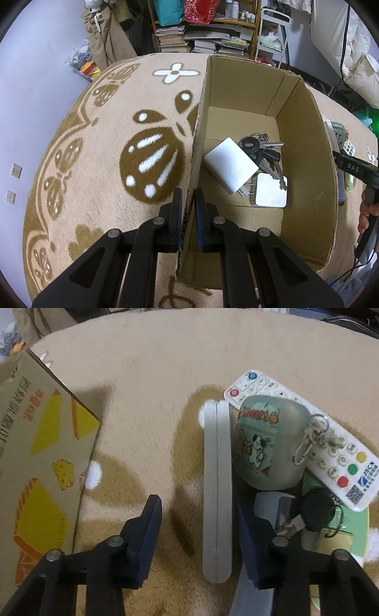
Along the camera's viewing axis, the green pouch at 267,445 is 109 millimetres out.
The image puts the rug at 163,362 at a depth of 214 millimetres.
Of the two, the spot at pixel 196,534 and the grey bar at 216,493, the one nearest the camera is the grey bar at 216,493.
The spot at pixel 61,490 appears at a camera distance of 150 millimetres.
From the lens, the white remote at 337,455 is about 119 millimetres away.
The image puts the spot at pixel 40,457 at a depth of 126 millimetres.
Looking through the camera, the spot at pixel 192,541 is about 148 millimetres away.
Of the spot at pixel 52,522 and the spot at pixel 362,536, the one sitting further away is the spot at pixel 52,522.
